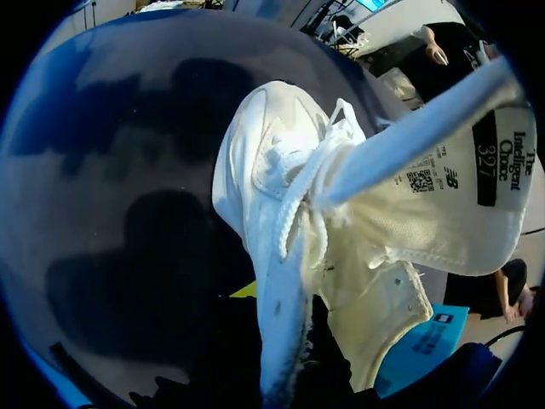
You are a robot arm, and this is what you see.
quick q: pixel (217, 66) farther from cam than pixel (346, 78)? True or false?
false
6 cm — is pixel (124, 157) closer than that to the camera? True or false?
false
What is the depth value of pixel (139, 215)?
Maybe 11.3 cm.
